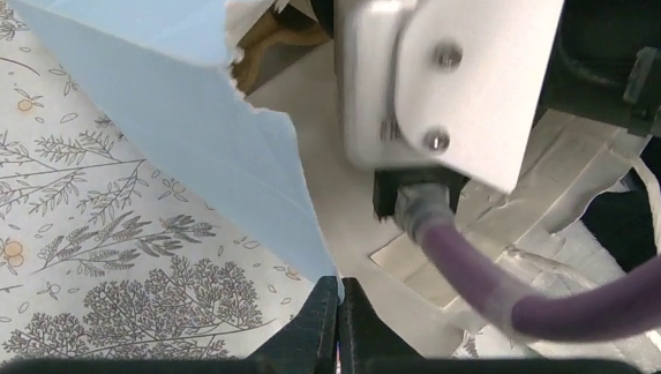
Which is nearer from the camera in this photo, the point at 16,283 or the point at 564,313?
the point at 564,313

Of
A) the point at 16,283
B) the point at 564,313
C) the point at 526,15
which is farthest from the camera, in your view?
the point at 16,283

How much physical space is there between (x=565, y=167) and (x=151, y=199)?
9.90 inches

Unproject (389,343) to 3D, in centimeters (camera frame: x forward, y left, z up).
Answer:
(9.0, -1.1, -2.9)

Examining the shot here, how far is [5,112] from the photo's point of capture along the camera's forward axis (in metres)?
0.339

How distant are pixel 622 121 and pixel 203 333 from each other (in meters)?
0.258

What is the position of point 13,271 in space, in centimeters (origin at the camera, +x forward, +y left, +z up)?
(30.8, 19.6, -5.3)

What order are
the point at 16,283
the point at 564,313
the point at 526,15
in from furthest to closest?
the point at 16,283, the point at 526,15, the point at 564,313

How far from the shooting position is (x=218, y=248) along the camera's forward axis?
0.327m

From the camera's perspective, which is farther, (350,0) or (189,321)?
(189,321)

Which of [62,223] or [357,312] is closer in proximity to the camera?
[357,312]

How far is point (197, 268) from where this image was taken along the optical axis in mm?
322

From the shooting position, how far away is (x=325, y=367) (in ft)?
0.258

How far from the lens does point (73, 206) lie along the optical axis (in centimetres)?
32.5

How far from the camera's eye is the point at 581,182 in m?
0.211

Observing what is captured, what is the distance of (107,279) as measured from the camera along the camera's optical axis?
0.313 meters

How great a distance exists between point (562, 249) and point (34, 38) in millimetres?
383

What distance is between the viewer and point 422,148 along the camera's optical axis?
11.5cm

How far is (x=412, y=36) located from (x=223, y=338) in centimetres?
25.7

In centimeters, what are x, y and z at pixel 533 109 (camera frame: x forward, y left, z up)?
(11.2, -4.6, 1.8)

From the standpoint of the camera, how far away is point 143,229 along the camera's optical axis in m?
0.326

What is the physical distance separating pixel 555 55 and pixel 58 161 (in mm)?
306

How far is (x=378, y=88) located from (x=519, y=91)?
0.102ft
